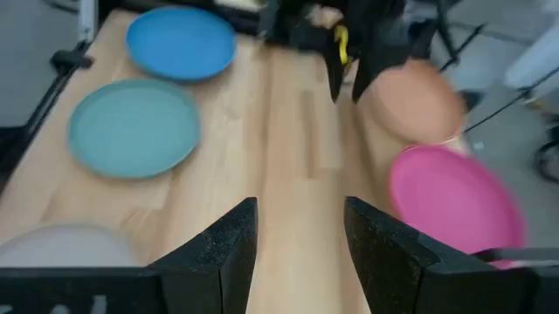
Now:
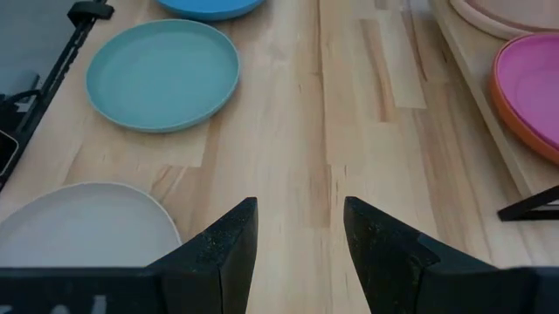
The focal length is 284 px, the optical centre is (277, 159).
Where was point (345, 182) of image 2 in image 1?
[275, 229]
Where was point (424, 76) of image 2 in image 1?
[344, 142]
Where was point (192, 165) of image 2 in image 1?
[155, 208]
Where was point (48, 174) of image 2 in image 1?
[27, 212]
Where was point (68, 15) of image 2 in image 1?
[50, 62]
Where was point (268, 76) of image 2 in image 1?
[223, 134]
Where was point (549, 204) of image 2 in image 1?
hidden
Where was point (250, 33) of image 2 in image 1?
[211, 95]
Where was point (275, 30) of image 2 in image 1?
[232, 93]
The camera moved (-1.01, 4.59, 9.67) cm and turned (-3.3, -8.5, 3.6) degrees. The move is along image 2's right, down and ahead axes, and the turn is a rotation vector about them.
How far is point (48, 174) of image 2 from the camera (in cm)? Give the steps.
Match in image 1: (27, 212)
Lens distortion: small
Without the rotation = (27, 212) rotated by (3.3, 8.5, -3.6) degrees = (98, 203)
Shift in x = 98 − 48 = 50 px
Pixels from centre = 98 − 277 = -179 px
Depth = (focal length × move right − pixels from centre × move ahead) ÷ shift = (284 × (-1.01) − (-179) × 9.67) ÷ 50 = (-286.84 − (-1730.93)) ÷ 50 = 1444.09 ÷ 50 = 28.9 cm
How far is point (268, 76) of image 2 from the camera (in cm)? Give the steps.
Match in image 1: (223, 134)
Lens distortion: small
Without the rotation = (223, 134) rotated by (3.3, 8.5, -3.6) degrees = (264, 120)
Shift in y = 120 − 76 = 44 px
Pixels from centre = 120 − 159 = -39 px
Depth = (focal length × move down − pixels from centre × move ahead) ÷ shift = (284 × 4.59 − (-39) × 9.67) ÷ 44 = (1303.56 − (-377.13)) ÷ 44 = 1680.69 ÷ 44 = 38.2 cm
